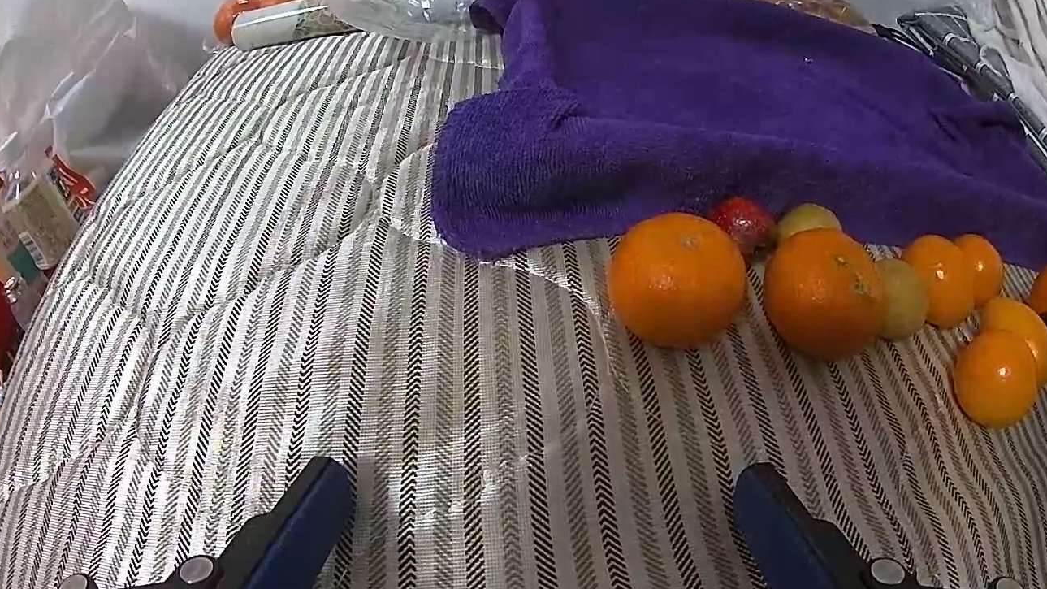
If a pan meant to centre the red fruit at [737, 216] went the wrong way, which edge of the view would the red fruit at [737, 216] drift toward, left or right? right
Would panning the wrist camera slightly left bring the red fruit at [737, 216] nearer the image centre? no
